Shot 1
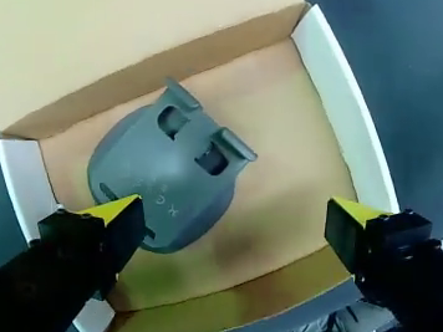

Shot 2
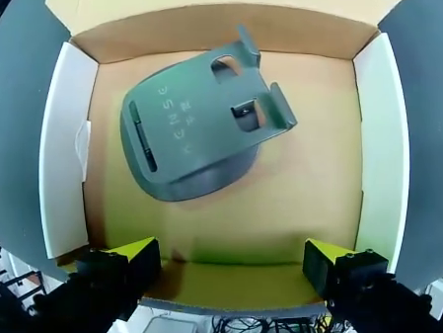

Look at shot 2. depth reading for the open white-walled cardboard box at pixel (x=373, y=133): 94 mm.
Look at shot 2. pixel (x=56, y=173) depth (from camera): 103 mm.
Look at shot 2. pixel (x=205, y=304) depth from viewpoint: 82 mm.
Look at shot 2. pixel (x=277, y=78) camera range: 112 mm.
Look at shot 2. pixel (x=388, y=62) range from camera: 72 mm.
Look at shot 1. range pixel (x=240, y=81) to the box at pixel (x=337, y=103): 57 mm.
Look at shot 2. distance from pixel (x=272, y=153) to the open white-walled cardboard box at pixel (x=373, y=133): 61 mm.
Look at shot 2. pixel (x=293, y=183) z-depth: 111 mm.
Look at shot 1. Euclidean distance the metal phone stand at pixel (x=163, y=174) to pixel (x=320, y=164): 91 mm.
